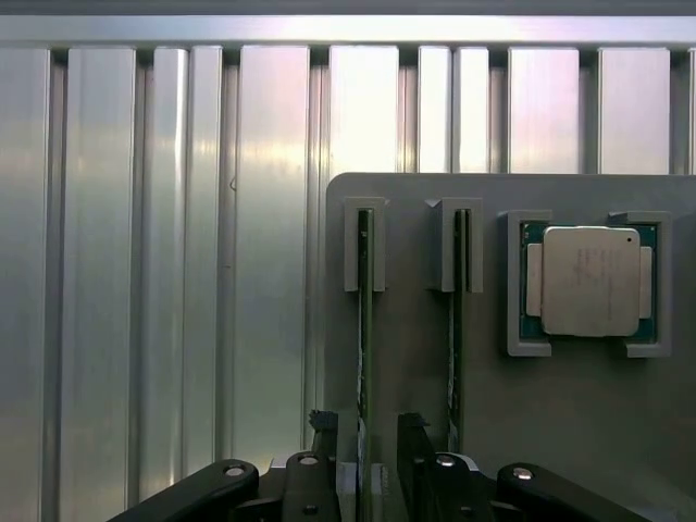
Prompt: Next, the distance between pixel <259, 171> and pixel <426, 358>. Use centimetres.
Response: 10.9cm

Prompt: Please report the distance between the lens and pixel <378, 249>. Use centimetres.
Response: 16.0cm

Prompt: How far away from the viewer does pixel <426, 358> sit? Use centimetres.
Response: 18.0cm

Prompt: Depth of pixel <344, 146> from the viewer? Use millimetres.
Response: 190mm

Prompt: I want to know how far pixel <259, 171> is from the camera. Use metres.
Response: 0.191m

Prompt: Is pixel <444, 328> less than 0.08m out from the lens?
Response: No

